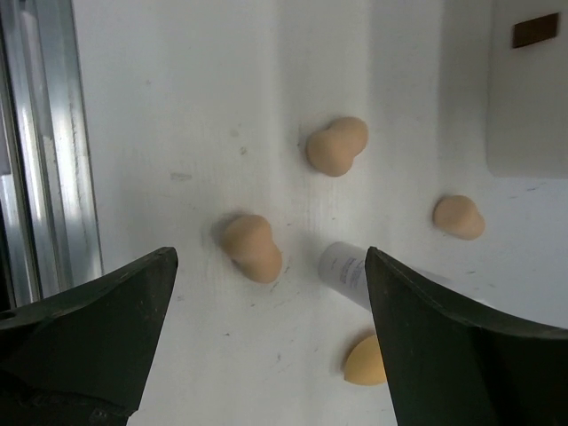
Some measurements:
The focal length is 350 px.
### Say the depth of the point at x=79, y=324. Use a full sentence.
The z-distance from the camera to the point at x=79, y=324 is 81mm.

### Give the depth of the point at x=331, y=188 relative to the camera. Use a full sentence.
The z-distance from the camera to the point at x=331, y=188 is 306mm.

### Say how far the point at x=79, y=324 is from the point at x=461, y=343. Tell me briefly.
Straight-line distance, the point at x=79, y=324 to the point at x=461, y=343: 85mm.

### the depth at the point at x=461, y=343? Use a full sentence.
The depth of the point at x=461, y=343 is 71mm.

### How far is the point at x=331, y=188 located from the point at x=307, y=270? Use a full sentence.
The point at x=307, y=270 lies at a distance from the point at x=331, y=188 of about 75mm.

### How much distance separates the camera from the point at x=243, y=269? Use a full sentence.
The point at x=243, y=269 sits 261mm from the camera.

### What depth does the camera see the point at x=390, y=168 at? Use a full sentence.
The depth of the point at x=390, y=168 is 329mm.

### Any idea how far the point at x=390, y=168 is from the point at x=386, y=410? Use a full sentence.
The estimated distance from the point at x=386, y=410 to the point at x=390, y=168 is 256mm.

